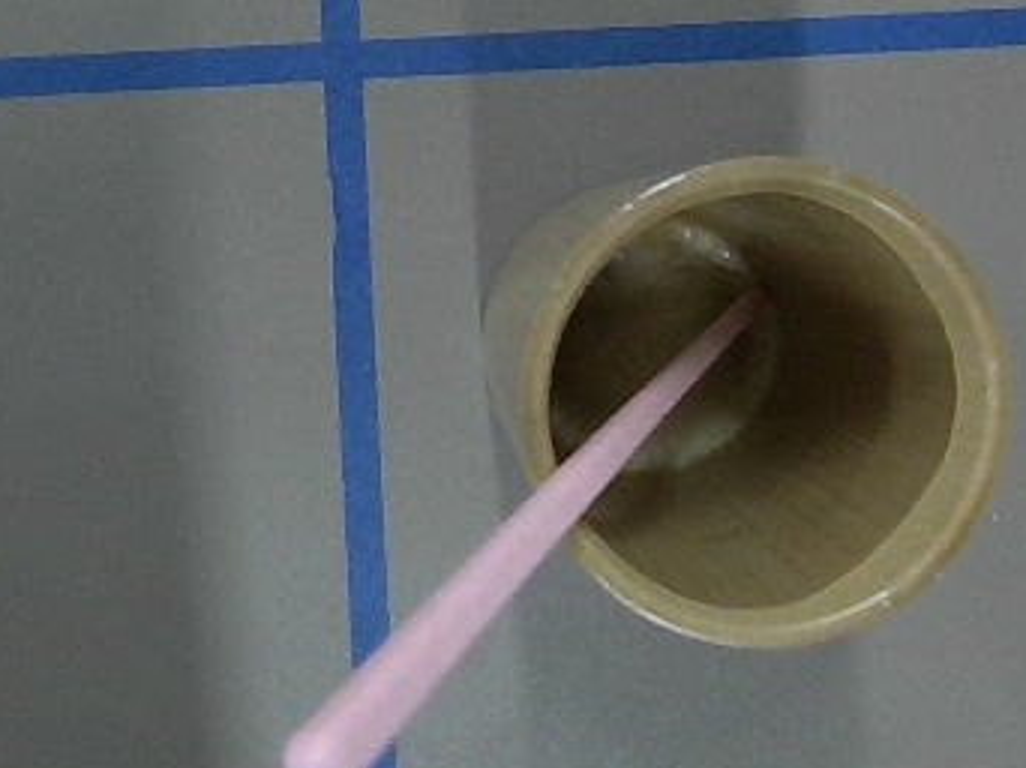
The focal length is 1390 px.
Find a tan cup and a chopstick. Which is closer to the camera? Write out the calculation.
Tan cup: at (952, 364), depth ≈ 23.5 cm
Chopstick: at (496, 589), depth ≈ 18.7 cm
Compare the depths: 18.7 < 23.5
Answer: chopstick
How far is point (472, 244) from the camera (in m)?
0.351
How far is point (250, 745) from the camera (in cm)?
34.7
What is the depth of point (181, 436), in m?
0.348
